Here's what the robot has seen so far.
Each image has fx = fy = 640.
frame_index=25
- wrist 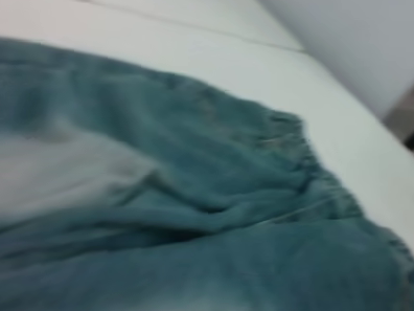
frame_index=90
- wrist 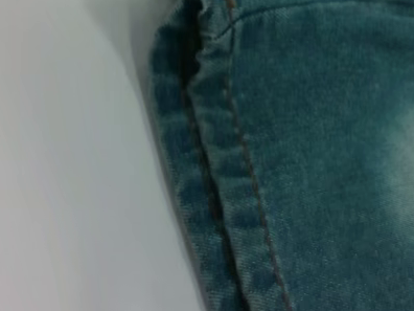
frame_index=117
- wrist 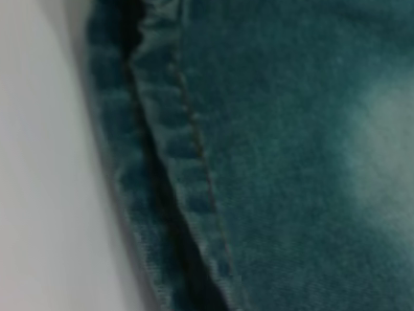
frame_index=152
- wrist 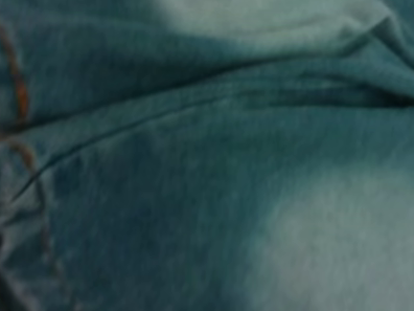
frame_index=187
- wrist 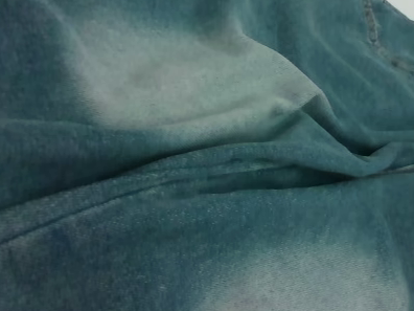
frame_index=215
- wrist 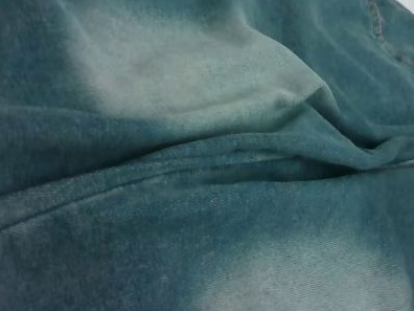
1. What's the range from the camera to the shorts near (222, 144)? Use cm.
27.1
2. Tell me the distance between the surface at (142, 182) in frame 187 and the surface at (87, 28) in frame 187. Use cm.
8.9
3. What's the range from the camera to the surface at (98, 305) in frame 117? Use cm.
17.1
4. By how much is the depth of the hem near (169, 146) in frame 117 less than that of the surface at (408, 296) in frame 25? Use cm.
26.8
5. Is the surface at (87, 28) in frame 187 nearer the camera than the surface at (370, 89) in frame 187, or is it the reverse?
surface at (87, 28) in frame 187
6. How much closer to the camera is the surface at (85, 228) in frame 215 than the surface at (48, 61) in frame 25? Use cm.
20.9
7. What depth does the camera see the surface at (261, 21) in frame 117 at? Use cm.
22.2
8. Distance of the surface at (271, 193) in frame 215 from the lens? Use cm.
28.5
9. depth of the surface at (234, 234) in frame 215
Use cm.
27.3
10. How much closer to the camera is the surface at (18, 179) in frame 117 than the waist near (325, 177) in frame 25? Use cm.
37.2
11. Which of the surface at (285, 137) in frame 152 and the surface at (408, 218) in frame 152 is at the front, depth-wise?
surface at (285, 137) in frame 152
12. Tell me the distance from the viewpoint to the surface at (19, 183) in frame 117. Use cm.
16.7
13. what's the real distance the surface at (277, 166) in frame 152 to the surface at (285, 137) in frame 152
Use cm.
1.2
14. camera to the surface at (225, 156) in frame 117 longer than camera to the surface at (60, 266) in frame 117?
Yes
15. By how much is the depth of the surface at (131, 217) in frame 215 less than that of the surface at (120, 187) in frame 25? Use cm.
12.4
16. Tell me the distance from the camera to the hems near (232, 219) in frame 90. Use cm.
20.9
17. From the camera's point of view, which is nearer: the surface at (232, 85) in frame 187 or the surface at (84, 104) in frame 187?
surface at (84, 104) in frame 187
